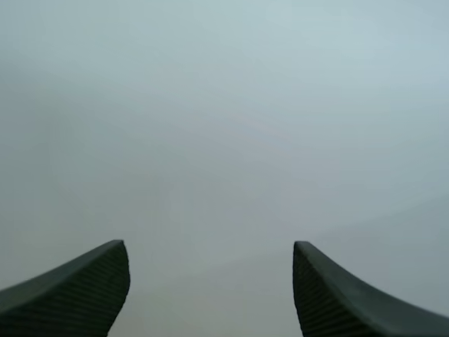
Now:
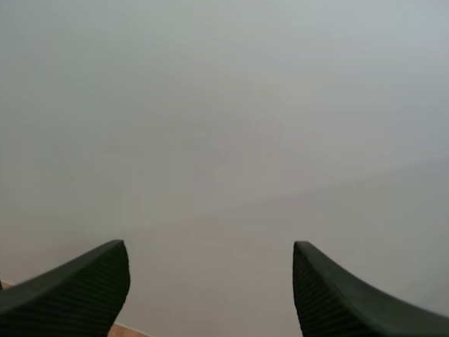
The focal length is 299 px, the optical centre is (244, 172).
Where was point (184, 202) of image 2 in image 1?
[183, 261]
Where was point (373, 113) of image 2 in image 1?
[370, 155]
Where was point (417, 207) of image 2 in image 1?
[430, 249]
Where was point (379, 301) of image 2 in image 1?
on the gripper
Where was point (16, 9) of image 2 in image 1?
[9, 84]
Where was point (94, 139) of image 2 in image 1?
[86, 203]
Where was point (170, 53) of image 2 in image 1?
[159, 112]
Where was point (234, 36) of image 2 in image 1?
[222, 91]
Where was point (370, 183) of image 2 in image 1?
[377, 226]
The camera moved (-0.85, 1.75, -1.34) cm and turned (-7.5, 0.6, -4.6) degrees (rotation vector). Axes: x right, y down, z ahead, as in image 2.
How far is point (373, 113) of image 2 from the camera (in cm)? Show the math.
Same point in image 1: (370, 155)
Lens distortion: small
Without the rotation = (370, 155) rotated by (7.5, -0.6, 4.6) degrees = (371, 126)
Disparity in y = 126 − 113 = 13 px
Pixels from centre = 126 − 172 = -46 px
Depth = (focal length × move down − pixels from centre × move ahead) ÷ disparity = (299 × 1.75 − (-46) × (-1.34)) ÷ 13 = (523.25 − 61.64) ÷ 13 = 461.61 ÷ 13 = 35.5 cm
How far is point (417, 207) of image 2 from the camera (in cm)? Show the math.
Same point in image 1: (430, 249)
Lens distortion: small
Without the rotation = (430, 249) rotated by (7.5, -0.6, 4.6) degrees = (416, 222)
Disparity in y = 222 − 207 = 15 px
Pixels from centre = 222 − 172 = 50 px
Depth = (focal length × move down − pixels from centre × move ahead) ÷ disparity = (299 × 1.75 − 50 × (-1.34)) ÷ 15 = (523.25 − (-67)) ÷ 15 = 590.25 ÷ 15 = 39.4 cm
